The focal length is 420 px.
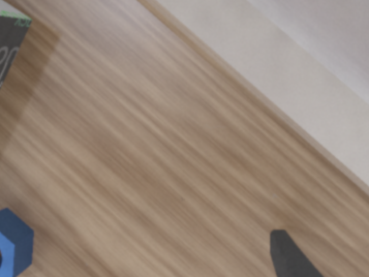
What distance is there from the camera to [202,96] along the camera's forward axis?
0.14m

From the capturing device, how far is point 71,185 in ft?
0.54

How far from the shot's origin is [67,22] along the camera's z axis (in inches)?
5.93

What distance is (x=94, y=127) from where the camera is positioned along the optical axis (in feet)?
0.51

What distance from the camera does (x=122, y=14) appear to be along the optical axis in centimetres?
14.6

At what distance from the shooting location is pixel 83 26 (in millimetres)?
150

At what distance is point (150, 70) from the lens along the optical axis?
14.7 centimetres

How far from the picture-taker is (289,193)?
0.14 meters

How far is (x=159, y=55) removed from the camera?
0.478ft
